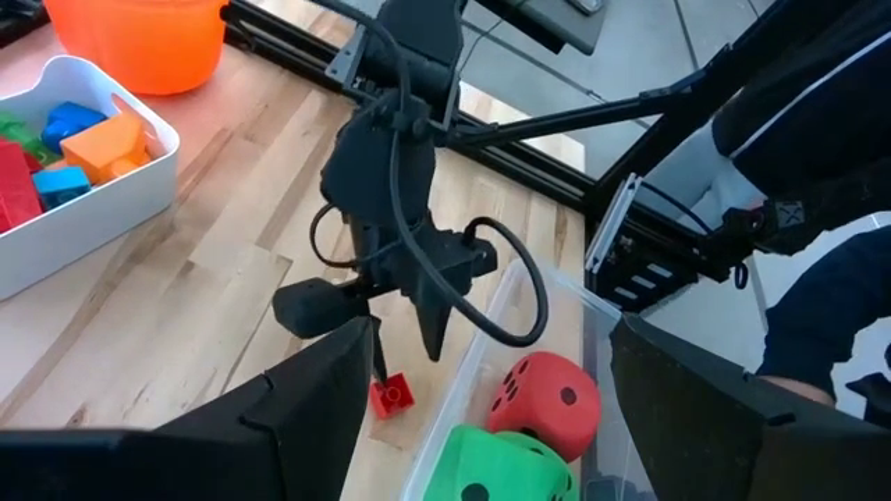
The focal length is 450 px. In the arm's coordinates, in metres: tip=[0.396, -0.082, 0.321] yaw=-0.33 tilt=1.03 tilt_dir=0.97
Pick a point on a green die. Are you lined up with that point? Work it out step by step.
Green die: at (490, 471)
Going straight down, the gripper lands: below the picture
Error right in the picture ~ 0.101 m
Error up in the picture ~ 0.007 m
Picture right, in the arm's axes = (cos(yaw), sin(yaw)) = (cos(-0.33), sin(-0.33)) = (0.946, -0.324)
Picture up, in the arm's axes = (-sin(yaw), cos(yaw)) = (0.324, 0.946)
Move = error right * picture right + error up * picture up = 0.101 * (0.946, -0.324) + 0.007 * (0.324, 0.946) = (0.098, -0.026) m
Goal = tip + move = (0.396, -0.082) + (0.098, -0.026) = (0.494, -0.108) m
Distance to move = sqrt(0.098**2 + (-0.026)**2) = 0.101 m
Lined up (within 0.02 m)? 0.101 >= 0.02, so no
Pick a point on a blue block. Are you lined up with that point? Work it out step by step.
Blue block: at (63, 183)
Going straight down, the gripper lands: below the picture
Error right in the picture ~ -0.227 m
Error up in the picture ~ 0.204 m
Picture right, in the arm's axes = (cos(yaw), sin(yaw)) = (cos(-0.33), sin(-0.33)) = (0.946, -0.324)
Picture up, in the arm's axes = (-sin(yaw), cos(yaw)) = (0.324, 0.946)
Move = error right * picture right + error up * picture up = -0.227 * (0.946, -0.324) + 0.204 * (0.324, 0.946) = (-0.149, 0.267) m
Goal = tip + move = (0.396, -0.082) + (-0.149, 0.267) = (0.247, 0.185) m
Distance to move = sqrt((-0.149)**2 + 0.267**2) = 0.306 m
Lined up (within 0.02 m)? 0.306 >= 0.02, so no
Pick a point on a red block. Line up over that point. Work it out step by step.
Red block: at (546, 405)
Going straight down, the gripper lands: below the picture
Error right in the picture ~ 0.194 m
Error up in the picture ~ 0.077 m
Picture right, in the arm's axes = (cos(yaw), sin(yaw)) = (cos(-0.33), sin(-0.33)) = (0.946, -0.324)
Picture up, in the arm's axes = (-sin(yaw), cos(yaw)) = (0.324, 0.946)
Move = error right * picture right + error up * picture up = 0.194 * (0.946, -0.324) + 0.077 * (0.324, 0.946) = (0.208, 0.010) m
Goal = tip + move = (0.396, -0.082) + (0.208, 0.010) = (0.604, -0.072) m
Distance to move = sqrt(0.208**2 + 0.010**2) = 0.208 m
Already lined up (within 0.02 m)? 0.208 >= 0.02, so no
